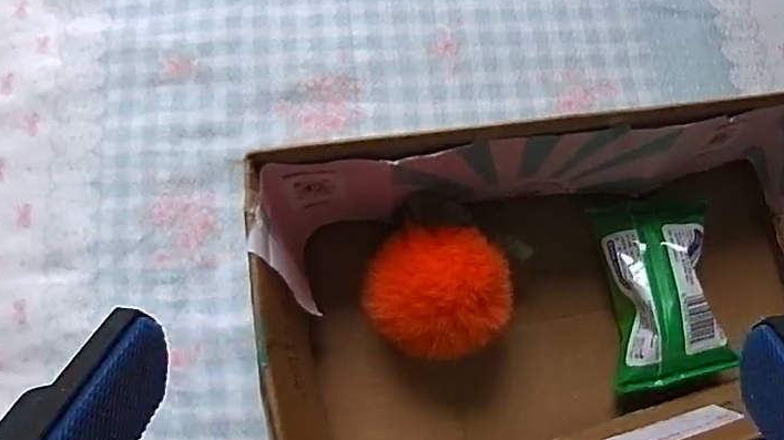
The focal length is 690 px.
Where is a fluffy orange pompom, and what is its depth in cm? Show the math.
Location: (437, 294)
Endpoints: (363, 287), (512, 296)
Size in pixels = √((512 − 363)² + (296 − 287)²) = 149 px
True size ≈ 7.4 cm
Depth = focal length × true size ÷ size in pixels = 690 × 7.4 ÷ 149 = 34.3 cm
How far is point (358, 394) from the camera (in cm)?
34.7
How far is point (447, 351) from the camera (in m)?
0.32
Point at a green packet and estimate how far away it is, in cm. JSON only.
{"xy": [662, 294], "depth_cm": 35.1}
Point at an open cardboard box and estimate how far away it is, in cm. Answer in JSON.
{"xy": [287, 399], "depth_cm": 26.9}
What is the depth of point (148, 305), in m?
0.36
